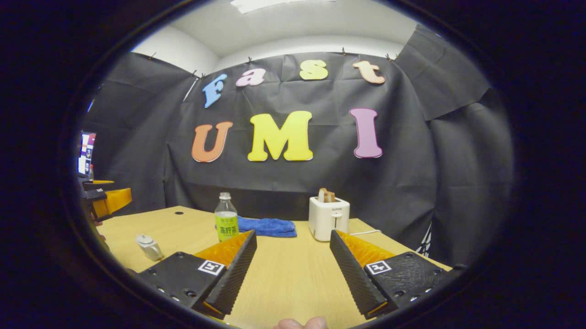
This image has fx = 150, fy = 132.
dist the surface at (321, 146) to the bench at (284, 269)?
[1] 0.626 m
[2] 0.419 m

[1]

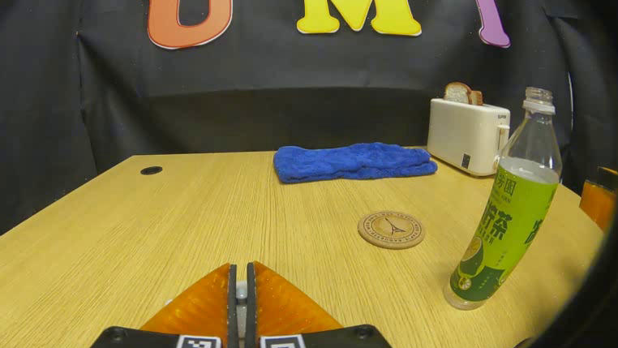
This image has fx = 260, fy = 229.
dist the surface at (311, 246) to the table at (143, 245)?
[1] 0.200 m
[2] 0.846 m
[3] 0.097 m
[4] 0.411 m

[1]

